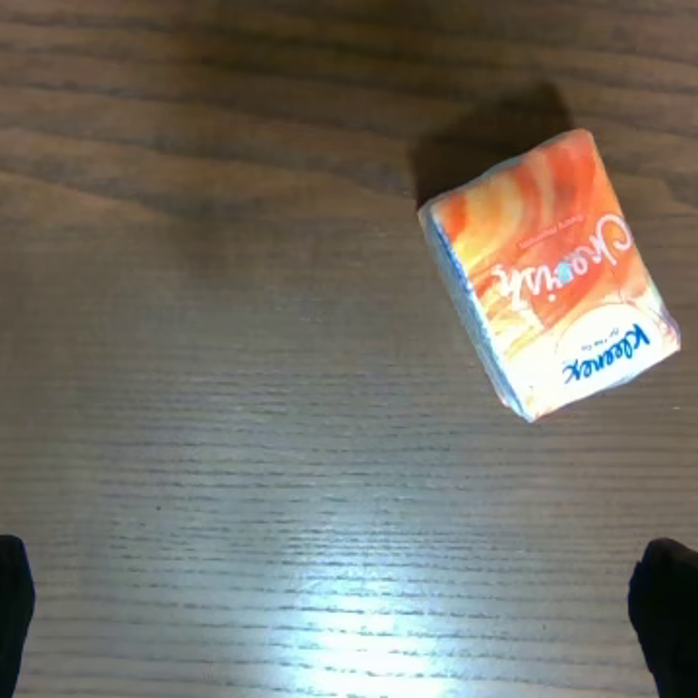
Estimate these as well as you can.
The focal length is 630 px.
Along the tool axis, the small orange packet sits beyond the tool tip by 10 centimeters.
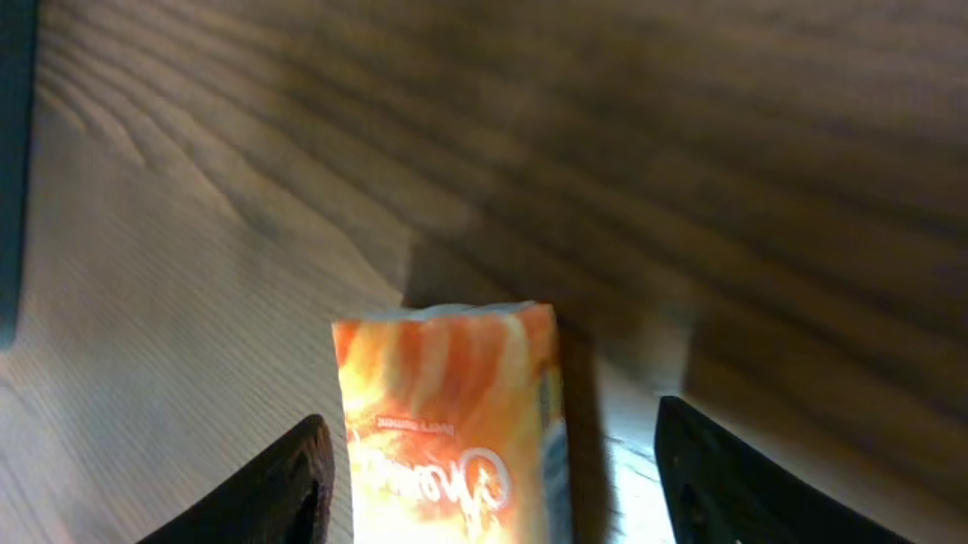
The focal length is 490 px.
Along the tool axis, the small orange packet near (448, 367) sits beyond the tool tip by 1 centimeter.
